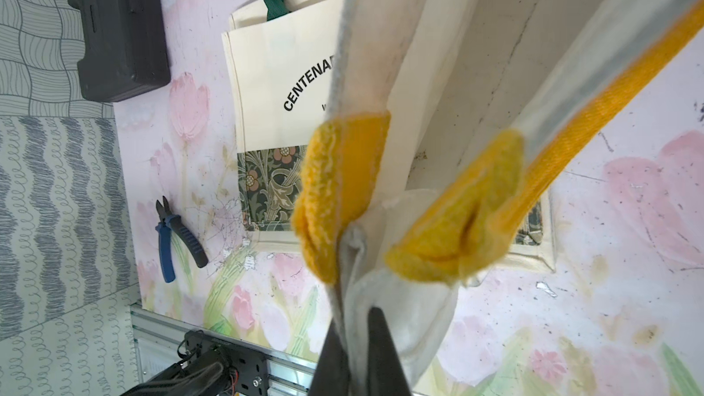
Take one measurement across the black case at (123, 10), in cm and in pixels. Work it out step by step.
Actual size ≈ 14.2 cm
Edge pixels: (81, 17), (160, 5)
Apparent size = √((160 − 81)² + (17 − 5)²) = 80 px
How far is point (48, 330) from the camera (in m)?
0.54
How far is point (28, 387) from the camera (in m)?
0.52
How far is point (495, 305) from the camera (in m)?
0.30
